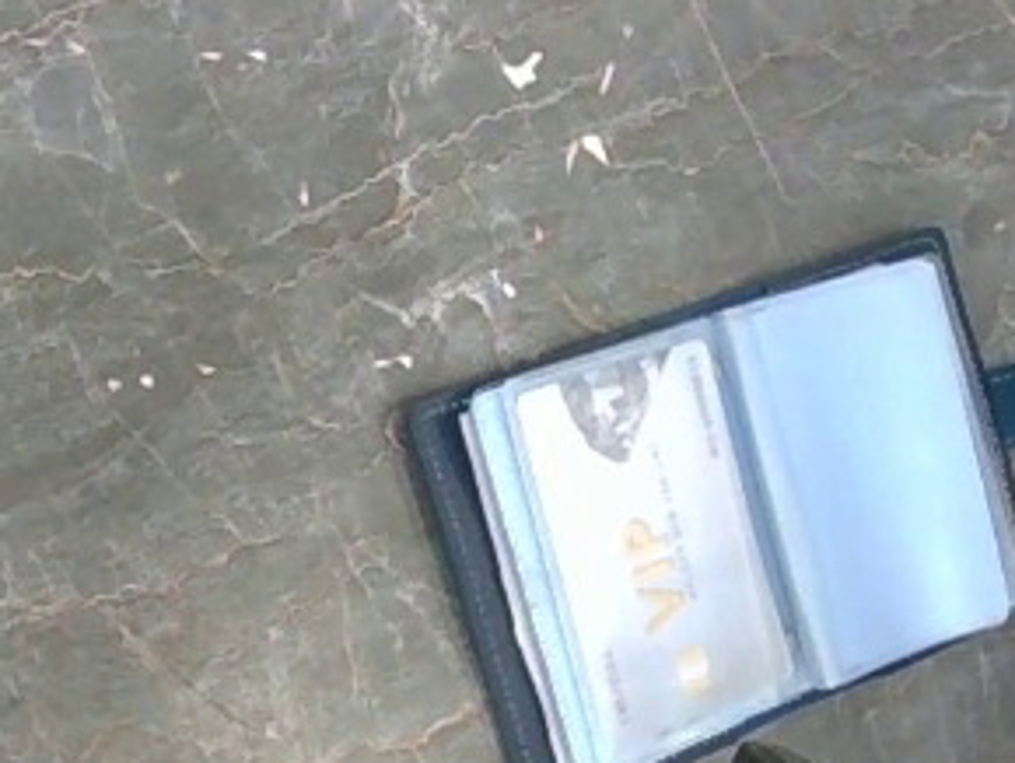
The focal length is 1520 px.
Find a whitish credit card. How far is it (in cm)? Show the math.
Pixel: (645, 516)
Edge pixels: (602, 361), (702, 737)
Apparent span = √((702 − 602)² + (737 − 361)²) = 389 px
Actual span ≈ 9.3 cm
Depth = focal length × actual span ÷ apparent span = 1520 × 9.3 ÷ 389 = 36.3 cm
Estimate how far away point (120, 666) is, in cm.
32.6
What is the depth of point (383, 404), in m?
0.345
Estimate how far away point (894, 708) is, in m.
0.390
